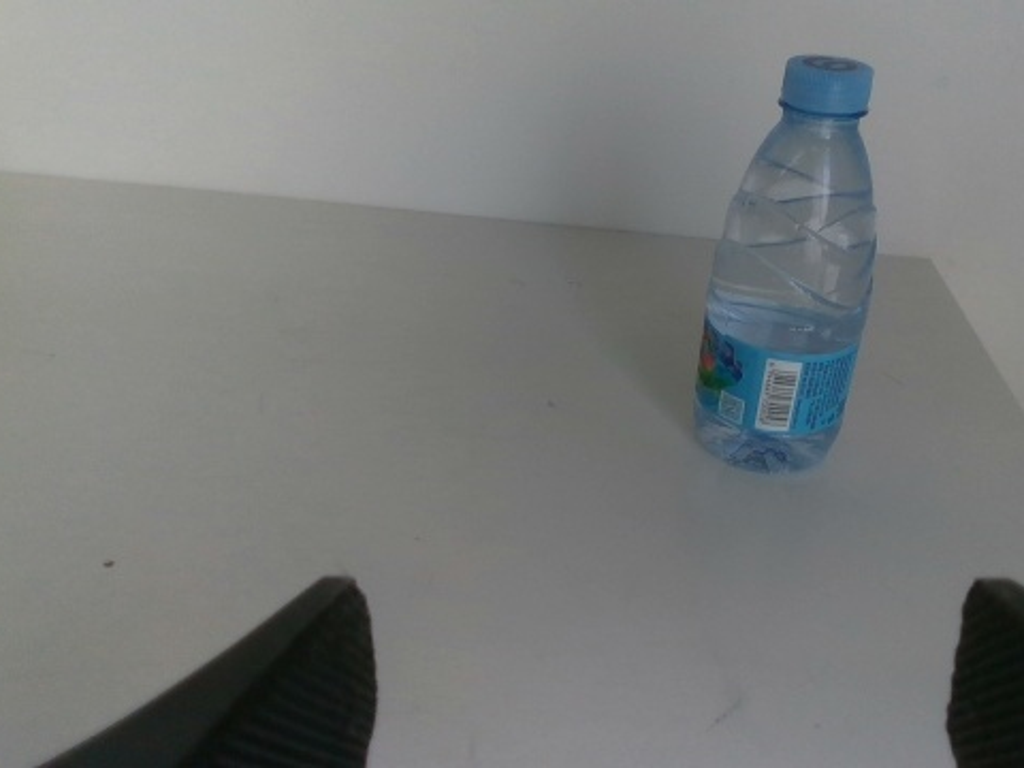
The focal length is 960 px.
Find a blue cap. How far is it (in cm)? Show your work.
Pixel: (824, 88)
Edge pixels: (783, 79), (870, 91)
Apparent size = √((870 − 783)² + (91 − 79)²) = 88 px
True size ≈ 3.1 cm
Depth = focal length × true size / apparent size = 960 × 3.1 / 88 = 33.8 cm
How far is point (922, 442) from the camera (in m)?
0.454
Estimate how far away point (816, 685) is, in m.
0.319
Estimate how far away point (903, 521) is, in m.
0.400
